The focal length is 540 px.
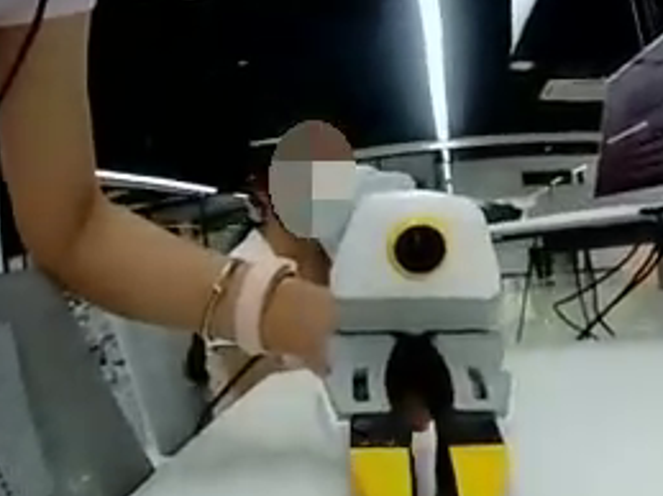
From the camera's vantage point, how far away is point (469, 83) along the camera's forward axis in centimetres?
500.4

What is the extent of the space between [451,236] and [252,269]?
152 millimetres

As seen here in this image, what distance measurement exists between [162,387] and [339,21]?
3.306 metres

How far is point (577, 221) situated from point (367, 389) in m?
0.398

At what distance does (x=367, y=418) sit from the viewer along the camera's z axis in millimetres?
200

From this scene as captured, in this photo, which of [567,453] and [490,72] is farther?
[490,72]

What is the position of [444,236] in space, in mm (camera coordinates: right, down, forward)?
(48, -6, 230)

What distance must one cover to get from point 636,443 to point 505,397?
0.424 feet

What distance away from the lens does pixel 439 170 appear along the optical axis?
18.744 ft

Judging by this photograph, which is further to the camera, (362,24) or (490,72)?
(490,72)

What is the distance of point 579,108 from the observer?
5352mm

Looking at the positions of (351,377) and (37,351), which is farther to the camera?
(37,351)

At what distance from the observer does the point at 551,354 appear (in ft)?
1.687

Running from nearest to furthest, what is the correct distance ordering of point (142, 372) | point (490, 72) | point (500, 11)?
point (142, 372) < point (500, 11) < point (490, 72)

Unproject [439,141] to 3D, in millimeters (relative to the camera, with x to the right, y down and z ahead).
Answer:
(1105, -1176, 5718)

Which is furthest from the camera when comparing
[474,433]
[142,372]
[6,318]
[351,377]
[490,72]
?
[490,72]

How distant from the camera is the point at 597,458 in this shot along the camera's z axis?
247 millimetres

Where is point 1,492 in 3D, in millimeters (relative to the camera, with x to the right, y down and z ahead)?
(-182, 110, 226)

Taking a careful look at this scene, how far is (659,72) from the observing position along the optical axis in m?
0.589

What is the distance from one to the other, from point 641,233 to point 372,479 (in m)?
0.517

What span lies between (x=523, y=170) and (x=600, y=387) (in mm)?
5523

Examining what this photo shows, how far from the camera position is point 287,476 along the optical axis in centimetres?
29.7

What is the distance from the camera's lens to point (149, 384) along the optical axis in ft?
3.005
